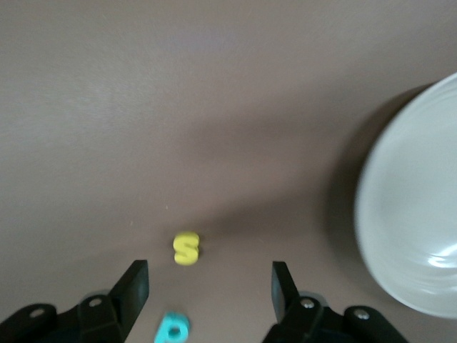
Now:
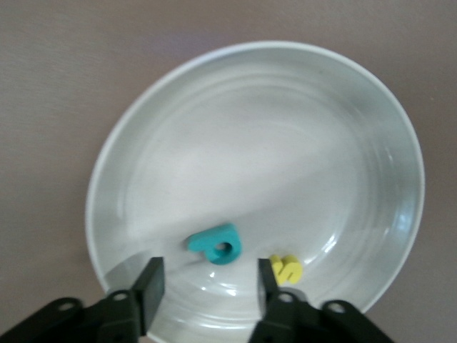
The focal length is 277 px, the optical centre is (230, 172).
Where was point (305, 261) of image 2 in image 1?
out of view
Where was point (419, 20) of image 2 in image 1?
out of view
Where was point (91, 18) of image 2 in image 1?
[356, 46]
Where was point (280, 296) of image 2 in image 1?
on the gripper
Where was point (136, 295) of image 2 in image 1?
on the gripper
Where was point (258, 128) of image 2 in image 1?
out of view
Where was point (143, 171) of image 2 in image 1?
[383, 155]
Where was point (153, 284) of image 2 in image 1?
on the gripper
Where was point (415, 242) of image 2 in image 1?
out of view
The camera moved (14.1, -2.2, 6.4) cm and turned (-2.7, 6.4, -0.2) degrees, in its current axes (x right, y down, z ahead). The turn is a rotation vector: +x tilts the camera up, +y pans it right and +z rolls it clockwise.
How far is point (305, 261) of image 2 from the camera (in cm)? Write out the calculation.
Match in image 1: out of view, so can't triangulate
Depth ~ 19.4 cm
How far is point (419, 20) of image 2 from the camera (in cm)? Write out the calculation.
Match in image 1: out of view, so can't triangulate
Depth ~ 16.7 cm
